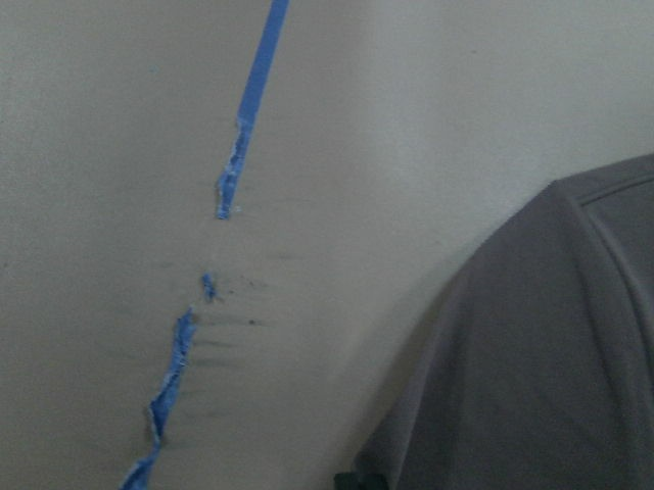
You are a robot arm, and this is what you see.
**Is the distance from the camera to the point at (356, 237) smaller than the distance from the camera to the point at (131, 425)?**
No.

**Which sits closer to the camera, the point at (448, 205) or the point at (96, 339), in this frame?**
The point at (96, 339).

**What's the camera depth reading for the point at (291, 285)?**
Approx. 21.4 centimeters.

